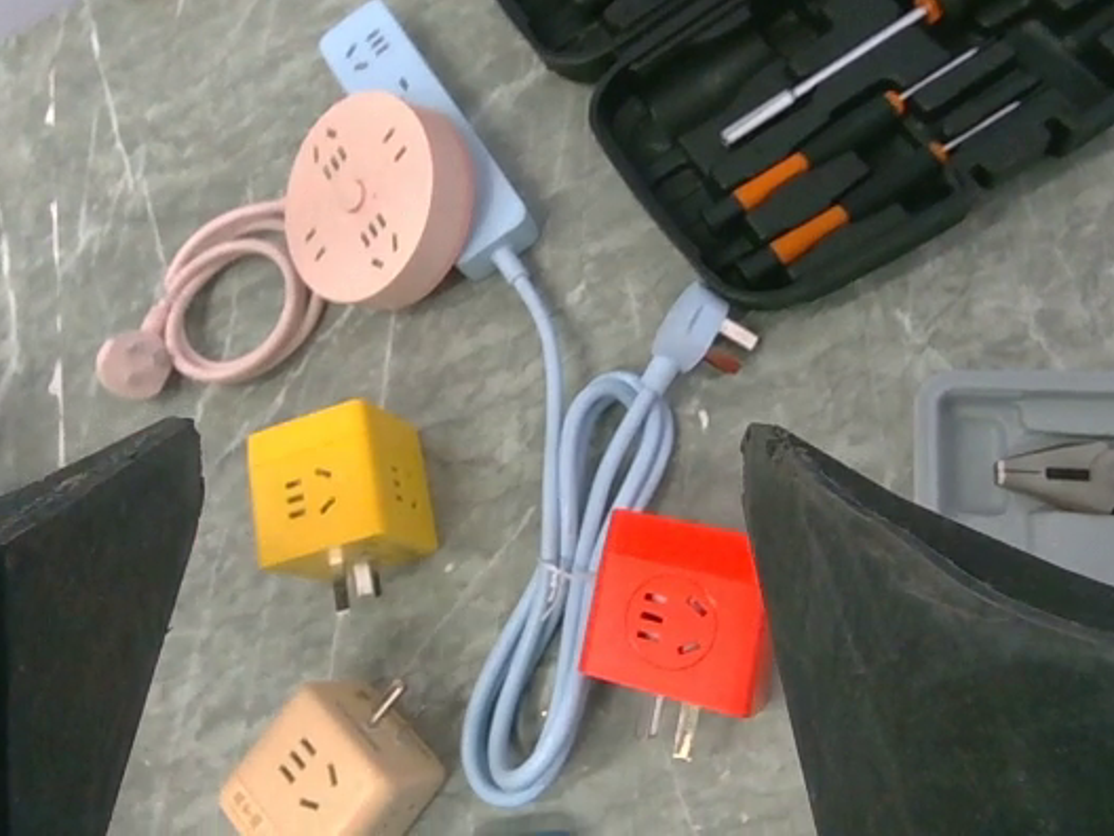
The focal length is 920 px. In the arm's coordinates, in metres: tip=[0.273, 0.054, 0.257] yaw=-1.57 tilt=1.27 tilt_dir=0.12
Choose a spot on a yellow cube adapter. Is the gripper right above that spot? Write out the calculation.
Yellow cube adapter: pixel (338, 482)
Going straight down, the gripper lands at: (689, 570)
Gap right in the picture ~ -0.139 m
Gap up in the picture ~ 0.041 m
Picture right, in the arm's axes = (cos(yaw), sin(yaw)) = (cos(-1.57), sin(-1.57)) = (0.001, -1.000)
Picture up, in the arm's axes = (-sin(yaw), cos(yaw)) = (1.000, 0.001)
Move = gap right * picture right + gap up * picture up = -0.139 * (0.001, -1.000) + 0.041 * (1.000, 0.001) = (0.041, 0.139) m
Target = tip + move = (0.273, 0.054) + (0.041, 0.139) = (0.314, 0.193) m
Distance to move = sqrt(0.041**2 + 0.139**2) = 0.145 m
Lined up (within 0.02 m)? 0.145 >= 0.02, so no
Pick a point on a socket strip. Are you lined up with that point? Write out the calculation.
Socket strip: pixel (370, 53)
Going straight down, the gripper lands at: (689, 570)
Gap right in the picture ~ -0.154 m
Gap up in the picture ~ 0.277 m
Picture right, in the arm's axes = (cos(yaw), sin(yaw)) = (cos(-1.57), sin(-1.57)) = (0.001, -1.000)
Picture up, in the arm's axes = (-sin(yaw), cos(yaw)) = (1.000, 0.001)
Move = gap right * picture right + gap up * picture up = -0.154 * (0.001, -1.000) + 0.277 * (1.000, 0.001) = (0.277, 0.154) m
Target = tip + move = (0.273, 0.054) + (0.277, 0.154) = (0.550, 0.208) m
Distance to move = sqrt(0.277**2 + 0.154**2) = 0.317 m
Lined up (within 0.02 m)? 0.317 >= 0.02, so no
